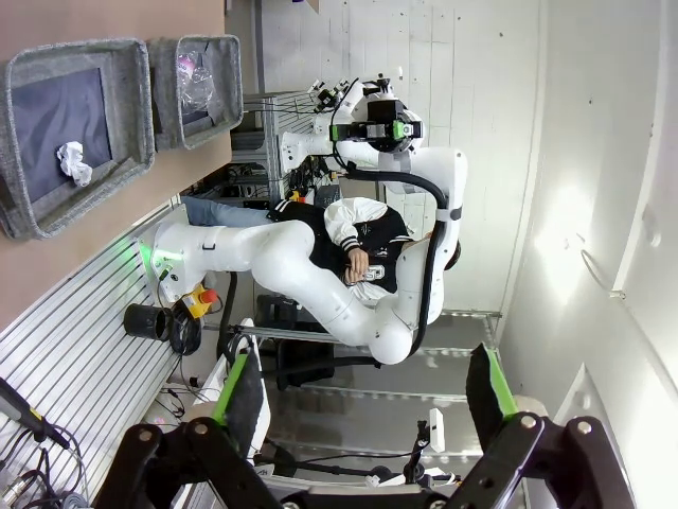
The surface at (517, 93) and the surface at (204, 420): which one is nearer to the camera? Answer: the surface at (204, 420)
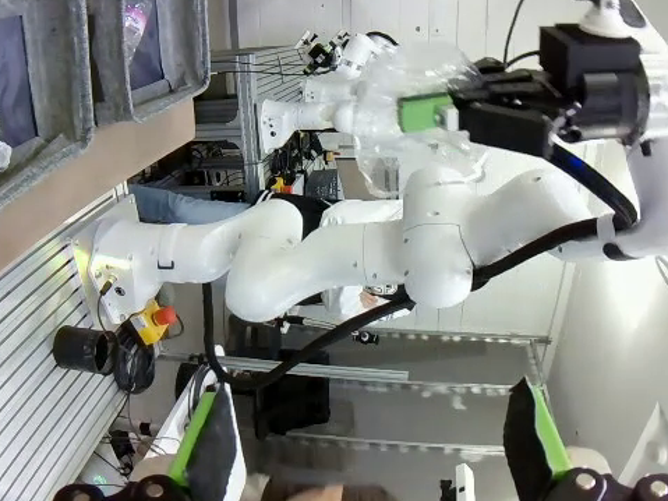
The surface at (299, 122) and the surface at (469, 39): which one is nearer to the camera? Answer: the surface at (299, 122)
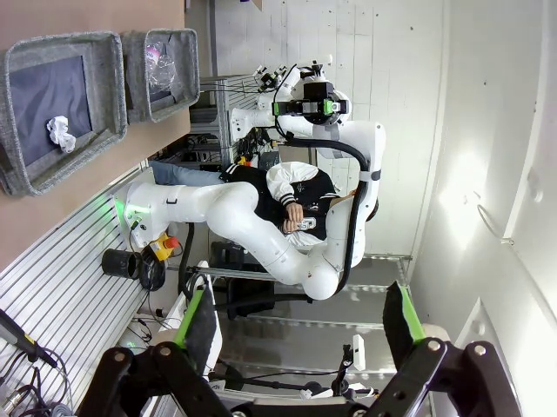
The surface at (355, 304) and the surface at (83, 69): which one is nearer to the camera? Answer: the surface at (83, 69)
